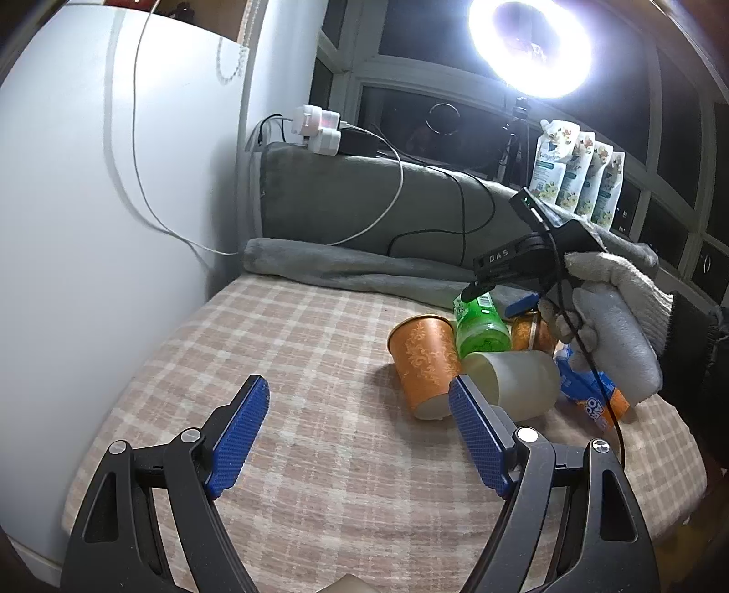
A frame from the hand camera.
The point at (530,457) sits 6.1 cm from the camera.
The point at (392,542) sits 14.0 cm from the camera.
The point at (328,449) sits 20.2 cm from the camera.
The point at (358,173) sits 39.3 cm from the camera.
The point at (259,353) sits 28.6 cm from the camera.
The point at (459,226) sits 40.4 cm from the camera.
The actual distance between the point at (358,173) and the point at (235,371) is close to 32.2 cm.
